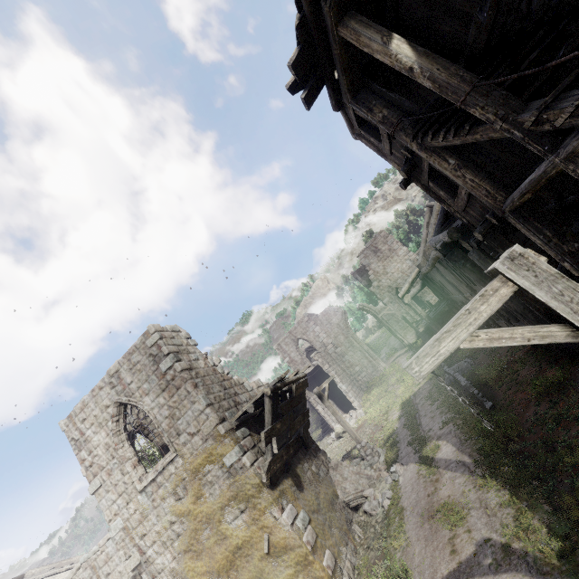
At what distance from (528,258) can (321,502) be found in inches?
473

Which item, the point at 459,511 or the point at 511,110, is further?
the point at 459,511

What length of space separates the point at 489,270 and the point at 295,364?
32.9 m

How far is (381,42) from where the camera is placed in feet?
17.6

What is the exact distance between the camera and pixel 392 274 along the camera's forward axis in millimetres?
32125

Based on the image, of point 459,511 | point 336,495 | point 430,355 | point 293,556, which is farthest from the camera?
point 336,495

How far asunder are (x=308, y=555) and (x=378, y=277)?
27.4 metres

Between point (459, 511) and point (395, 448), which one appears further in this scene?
point (395, 448)

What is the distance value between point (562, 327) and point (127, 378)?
13178 millimetres

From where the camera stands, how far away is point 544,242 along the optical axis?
613 centimetres

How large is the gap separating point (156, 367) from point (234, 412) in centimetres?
354

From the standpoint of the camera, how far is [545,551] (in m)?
5.47

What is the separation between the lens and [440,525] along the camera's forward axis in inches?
319

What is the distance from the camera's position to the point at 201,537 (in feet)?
31.8

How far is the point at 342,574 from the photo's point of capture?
8.97 meters

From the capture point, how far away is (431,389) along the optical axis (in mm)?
16797

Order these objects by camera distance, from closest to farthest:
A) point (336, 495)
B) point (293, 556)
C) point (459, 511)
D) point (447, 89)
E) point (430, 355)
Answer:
point (430, 355)
point (447, 89)
point (459, 511)
point (293, 556)
point (336, 495)

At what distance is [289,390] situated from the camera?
13055 millimetres

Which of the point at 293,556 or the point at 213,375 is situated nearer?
the point at 293,556

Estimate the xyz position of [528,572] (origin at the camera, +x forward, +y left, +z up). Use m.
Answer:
(5.37, -4.44, -5.25)

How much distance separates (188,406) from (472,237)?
36.2ft

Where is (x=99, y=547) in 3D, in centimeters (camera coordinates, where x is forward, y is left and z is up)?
(1220, 798, -1088)

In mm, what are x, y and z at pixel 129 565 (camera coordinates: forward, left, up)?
(10219, 5636, -9756)
